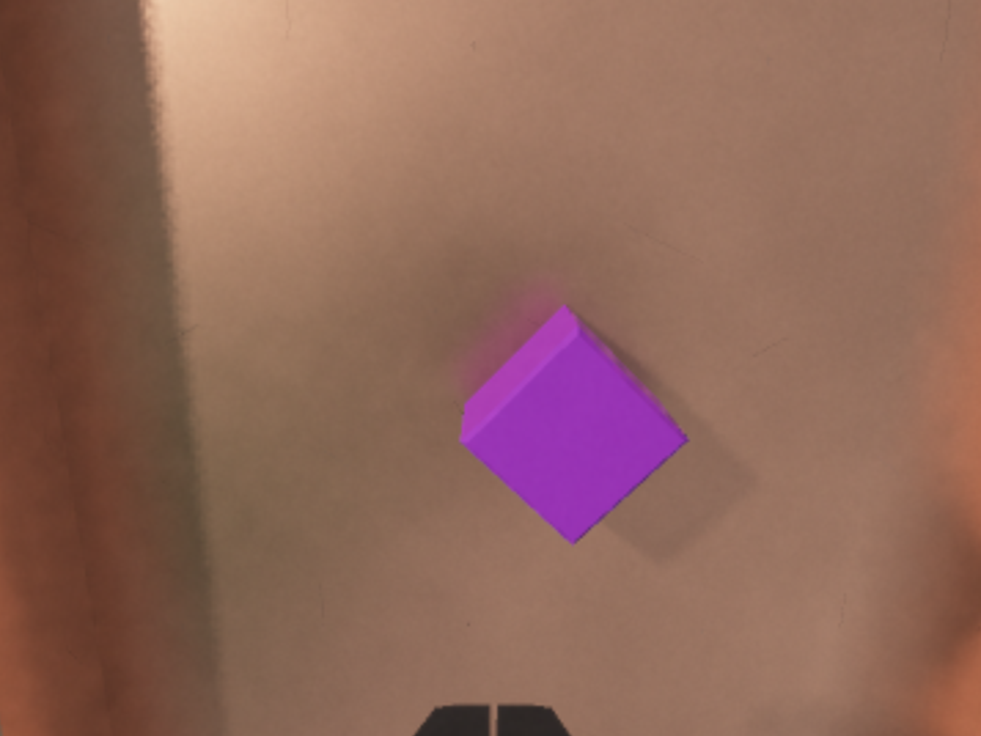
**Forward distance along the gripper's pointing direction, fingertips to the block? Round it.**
roughly 4 cm

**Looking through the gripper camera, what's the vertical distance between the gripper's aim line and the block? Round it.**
2 cm up

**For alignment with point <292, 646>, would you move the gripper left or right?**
left

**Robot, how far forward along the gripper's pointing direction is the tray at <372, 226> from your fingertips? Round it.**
roughly 7 cm

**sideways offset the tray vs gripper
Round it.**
2 cm left

